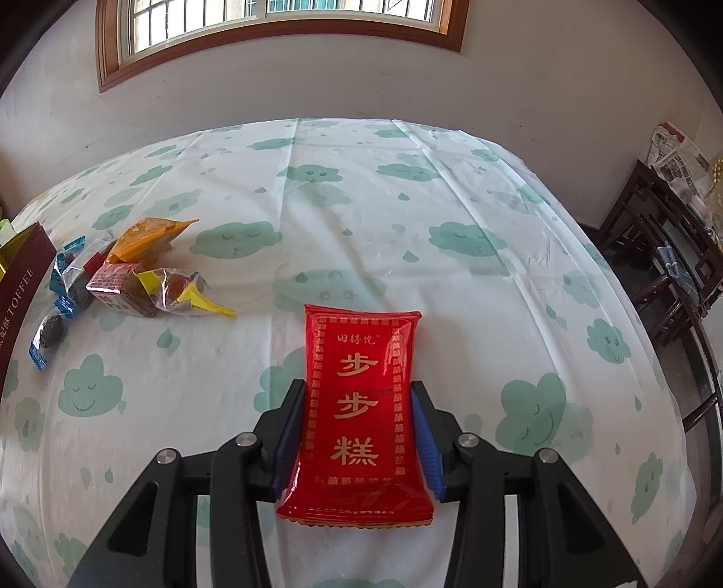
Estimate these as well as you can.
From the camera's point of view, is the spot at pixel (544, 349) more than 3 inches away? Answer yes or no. yes
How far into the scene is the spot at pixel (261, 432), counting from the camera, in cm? approx. 7.9 centimetres
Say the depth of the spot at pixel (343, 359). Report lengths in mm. approx. 124 millimetres
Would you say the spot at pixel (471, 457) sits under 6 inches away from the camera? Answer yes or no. yes
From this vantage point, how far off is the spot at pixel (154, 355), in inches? approx. 5.1 inches
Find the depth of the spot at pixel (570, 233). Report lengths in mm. approx. 247 millimetres
